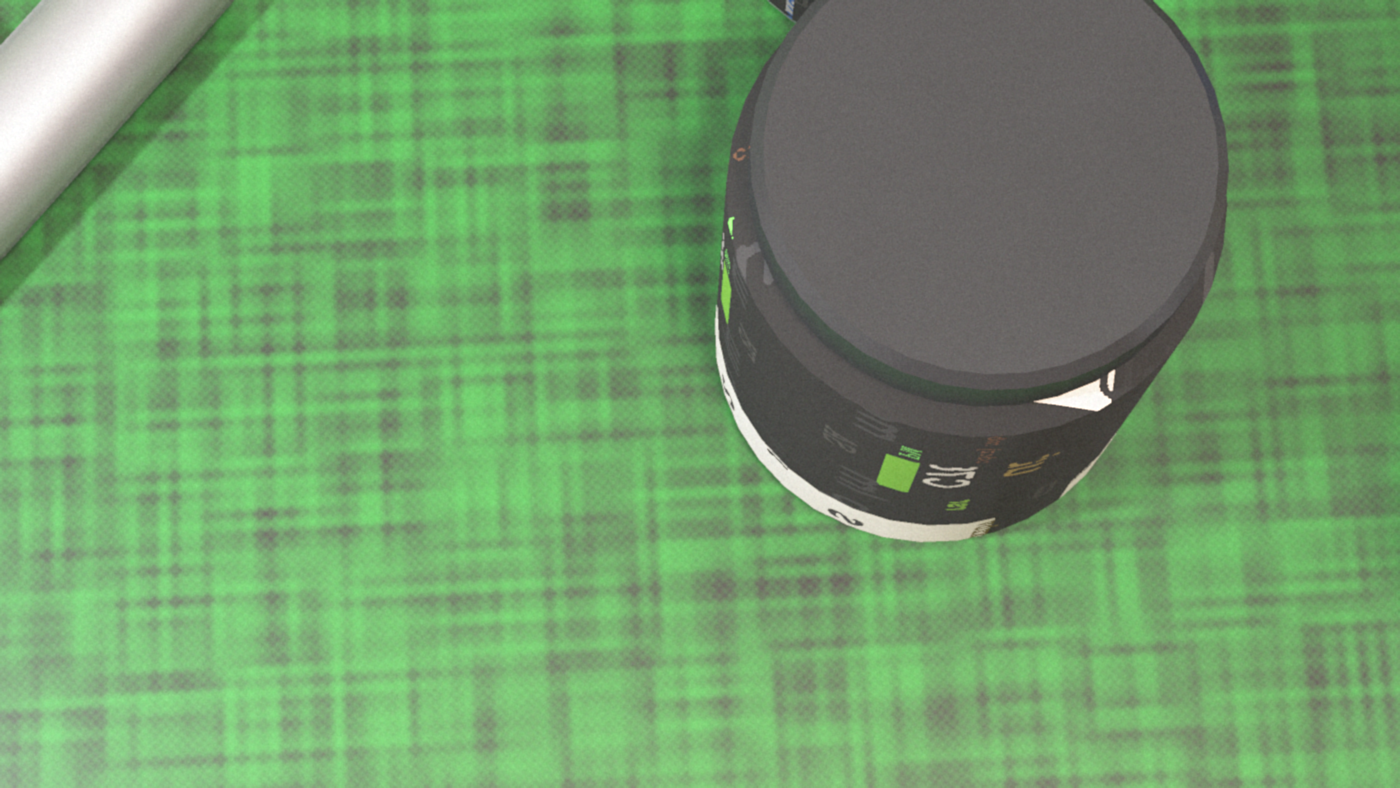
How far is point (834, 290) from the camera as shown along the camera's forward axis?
0.436 meters

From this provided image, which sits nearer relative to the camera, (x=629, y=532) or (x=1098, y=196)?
(x=1098, y=196)

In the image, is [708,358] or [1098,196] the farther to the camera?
[708,358]

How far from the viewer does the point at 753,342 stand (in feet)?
1.565

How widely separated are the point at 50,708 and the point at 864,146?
19.9cm

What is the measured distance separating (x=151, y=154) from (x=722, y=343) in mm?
124

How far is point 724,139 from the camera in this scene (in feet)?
1.847

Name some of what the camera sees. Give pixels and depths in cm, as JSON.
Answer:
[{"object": "jar", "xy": [962, 250], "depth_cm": 43.8}]

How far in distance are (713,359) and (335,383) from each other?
0.073 meters

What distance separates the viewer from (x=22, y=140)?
535 mm

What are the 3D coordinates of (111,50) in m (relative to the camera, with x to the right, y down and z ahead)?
(-0.111, -0.065, 0.540)

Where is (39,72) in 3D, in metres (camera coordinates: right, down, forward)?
(-0.124, -0.060, 0.536)

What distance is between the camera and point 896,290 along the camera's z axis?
1.431 ft

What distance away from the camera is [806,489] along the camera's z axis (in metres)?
0.530

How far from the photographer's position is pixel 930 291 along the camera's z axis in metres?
0.436

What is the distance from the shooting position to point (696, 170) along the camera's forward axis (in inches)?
22.10

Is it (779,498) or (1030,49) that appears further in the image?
(779,498)
